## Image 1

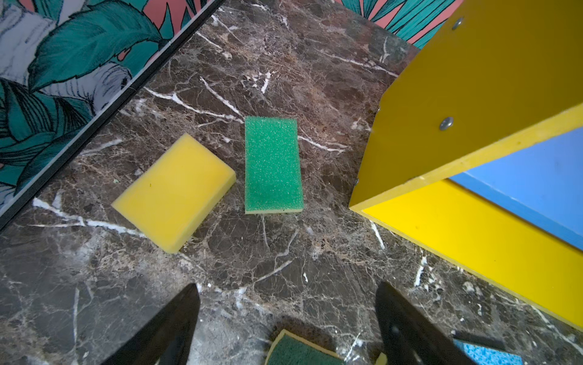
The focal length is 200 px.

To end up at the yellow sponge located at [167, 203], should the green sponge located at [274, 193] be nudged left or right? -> Left
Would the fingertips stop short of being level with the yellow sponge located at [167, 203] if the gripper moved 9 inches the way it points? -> No
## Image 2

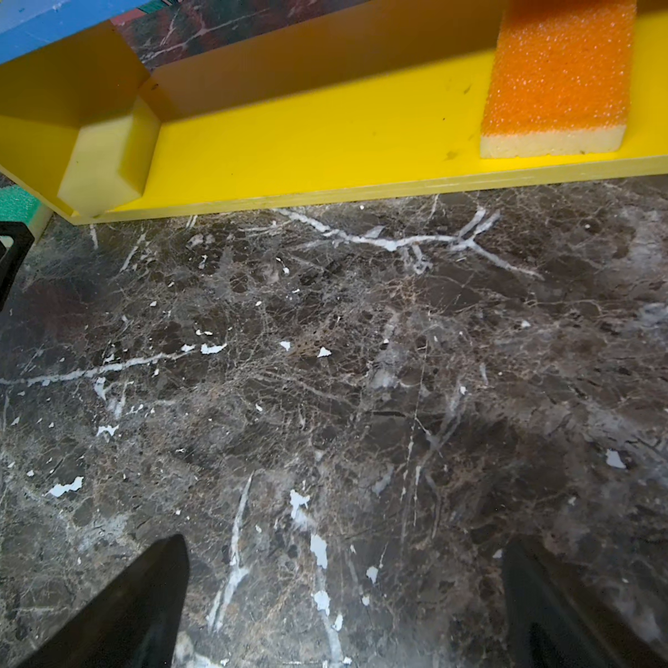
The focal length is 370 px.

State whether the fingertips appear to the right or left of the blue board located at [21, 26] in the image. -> Right
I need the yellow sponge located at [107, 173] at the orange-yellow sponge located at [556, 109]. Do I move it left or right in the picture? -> Right
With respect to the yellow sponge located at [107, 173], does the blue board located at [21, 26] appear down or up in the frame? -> Up
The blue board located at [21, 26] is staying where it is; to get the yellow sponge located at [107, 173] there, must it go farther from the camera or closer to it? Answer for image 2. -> Closer
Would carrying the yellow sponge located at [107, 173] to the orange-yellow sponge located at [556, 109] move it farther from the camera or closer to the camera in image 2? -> Closer
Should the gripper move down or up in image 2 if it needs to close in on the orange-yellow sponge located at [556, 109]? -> Up
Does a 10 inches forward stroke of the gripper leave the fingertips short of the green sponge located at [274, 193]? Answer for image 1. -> No
